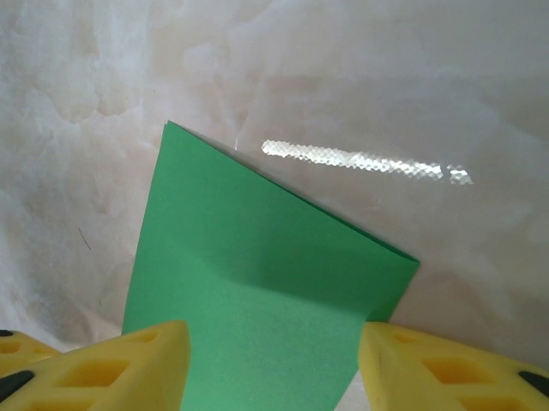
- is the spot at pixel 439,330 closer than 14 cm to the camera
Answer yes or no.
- yes
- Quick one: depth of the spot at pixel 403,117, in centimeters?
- approx. 7.8 cm
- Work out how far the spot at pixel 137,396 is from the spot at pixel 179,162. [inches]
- approx. 3.1 in
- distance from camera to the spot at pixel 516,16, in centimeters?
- approx. 6.4 cm
